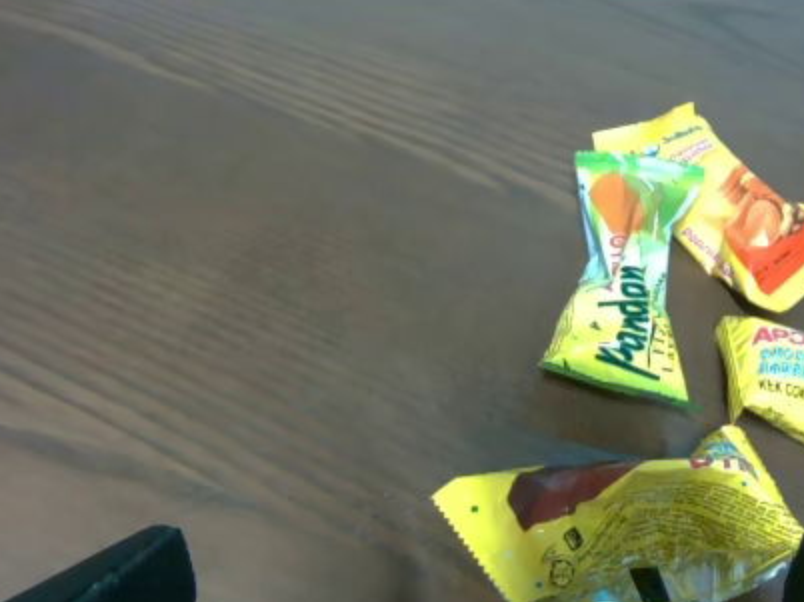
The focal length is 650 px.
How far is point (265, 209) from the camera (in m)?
0.286
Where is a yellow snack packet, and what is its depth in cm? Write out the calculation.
Pixel: (625, 543)
Endpoints: (481, 563), (785, 505)
Apparent size = sqrt((785 - 481)**2 + (563 - 505)**2) = 309 px
Actual size ~ 9.2 cm
Depth = focal length * actual size / apparent size = 650 * 9.2 / 309 = 19.4 cm
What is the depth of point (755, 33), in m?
0.446
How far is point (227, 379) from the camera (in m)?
0.233
